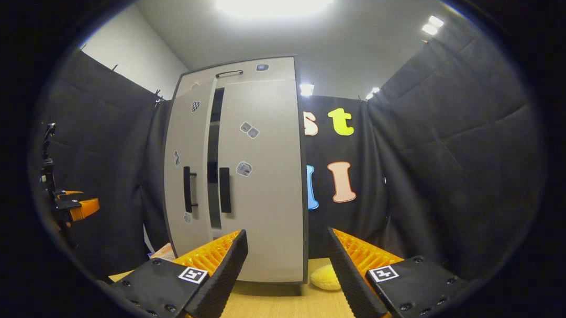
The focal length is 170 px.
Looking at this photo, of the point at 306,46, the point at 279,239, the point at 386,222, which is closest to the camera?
the point at 279,239

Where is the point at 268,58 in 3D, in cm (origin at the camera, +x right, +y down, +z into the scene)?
(-6.1, -47.9, 58.9)

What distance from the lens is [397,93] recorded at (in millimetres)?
855

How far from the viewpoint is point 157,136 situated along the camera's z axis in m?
1.054

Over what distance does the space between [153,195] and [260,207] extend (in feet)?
3.377

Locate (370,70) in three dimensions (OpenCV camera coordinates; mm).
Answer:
(1448, -1690, 2158)

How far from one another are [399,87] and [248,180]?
3.693 ft

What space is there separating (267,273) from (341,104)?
4.510 ft

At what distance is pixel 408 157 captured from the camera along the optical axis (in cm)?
81.6

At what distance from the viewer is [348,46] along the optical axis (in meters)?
1.707

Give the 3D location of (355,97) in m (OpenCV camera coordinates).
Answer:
(0.710, -0.693, 1.433)

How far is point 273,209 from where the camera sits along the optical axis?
435mm

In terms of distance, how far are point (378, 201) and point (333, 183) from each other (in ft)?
1.198

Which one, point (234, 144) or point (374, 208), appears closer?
point (234, 144)

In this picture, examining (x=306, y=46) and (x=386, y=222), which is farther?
(x=306, y=46)

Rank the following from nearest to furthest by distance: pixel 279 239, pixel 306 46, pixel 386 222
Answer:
pixel 279 239, pixel 386 222, pixel 306 46

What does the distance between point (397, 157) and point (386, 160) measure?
10.1cm

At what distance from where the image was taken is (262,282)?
381 millimetres

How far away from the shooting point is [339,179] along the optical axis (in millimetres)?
1066

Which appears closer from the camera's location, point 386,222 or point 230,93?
point 230,93

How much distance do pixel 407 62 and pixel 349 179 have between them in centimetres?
102.3

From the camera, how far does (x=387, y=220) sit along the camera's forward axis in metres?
0.948

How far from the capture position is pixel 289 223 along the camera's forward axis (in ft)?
1.417
